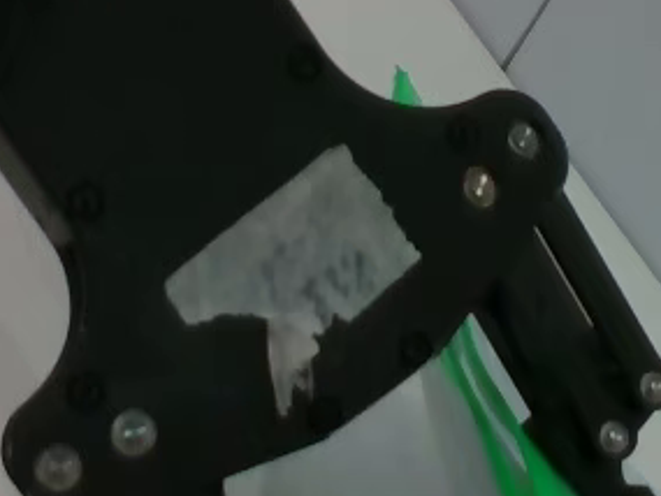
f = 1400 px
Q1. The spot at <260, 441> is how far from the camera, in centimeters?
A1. approx. 16.6 cm

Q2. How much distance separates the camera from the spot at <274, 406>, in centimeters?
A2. approx. 16.6 cm

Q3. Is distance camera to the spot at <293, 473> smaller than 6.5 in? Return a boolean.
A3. false

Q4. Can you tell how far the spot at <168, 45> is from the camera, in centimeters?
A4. approx. 16.3 cm

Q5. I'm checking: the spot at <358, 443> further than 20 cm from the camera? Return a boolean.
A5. true

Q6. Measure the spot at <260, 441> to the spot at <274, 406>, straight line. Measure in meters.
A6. approx. 0.004 m

